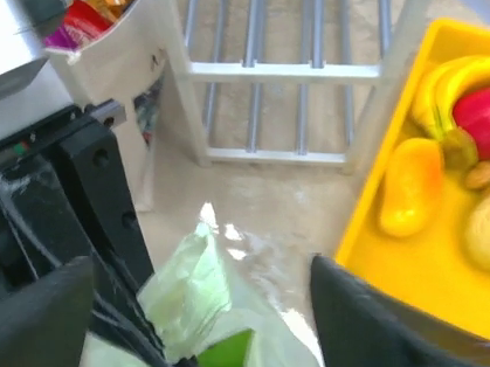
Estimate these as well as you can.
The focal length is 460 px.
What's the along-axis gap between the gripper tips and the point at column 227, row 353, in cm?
7.1 cm.
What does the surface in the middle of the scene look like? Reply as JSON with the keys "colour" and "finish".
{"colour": "beige", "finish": "smooth and slightly shiny"}
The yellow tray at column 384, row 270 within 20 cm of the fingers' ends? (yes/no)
No.
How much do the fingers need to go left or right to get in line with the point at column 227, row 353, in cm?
2.1 cm to the right.
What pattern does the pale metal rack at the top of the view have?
It is an open grid of parallel bars joined by crossbars.
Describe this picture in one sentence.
A robot gripper is over a crinkled, see-through plastic bag with something green in it, near a pale metal rack and a yellow container of what look like fruits.
